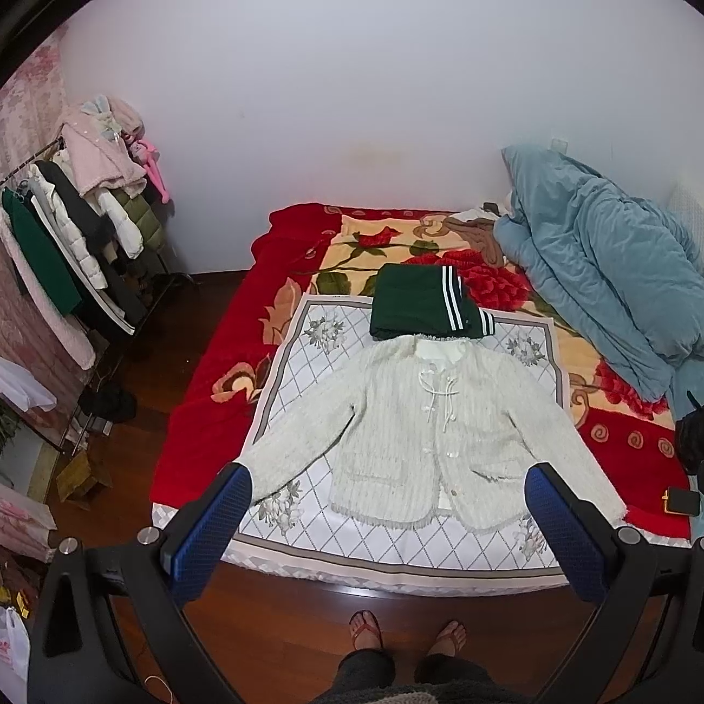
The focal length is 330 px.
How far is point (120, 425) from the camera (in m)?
1.25
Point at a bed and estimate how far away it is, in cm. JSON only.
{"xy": [194, 412], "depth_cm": 81.9}
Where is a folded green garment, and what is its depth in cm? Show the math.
Position in the image: (422, 308)
Edges: (372, 302), (474, 302)
Size in the image = 474 − 372 = 102 px
Real size ≈ 31.1 cm
Distance = focal length × real size ÷ size in the image = 330 × 31.1 ÷ 102 = 100.6 cm
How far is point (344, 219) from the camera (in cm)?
138.7
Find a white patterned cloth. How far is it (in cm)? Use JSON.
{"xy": [298, 347], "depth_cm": 96.2}
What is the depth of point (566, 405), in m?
0.81
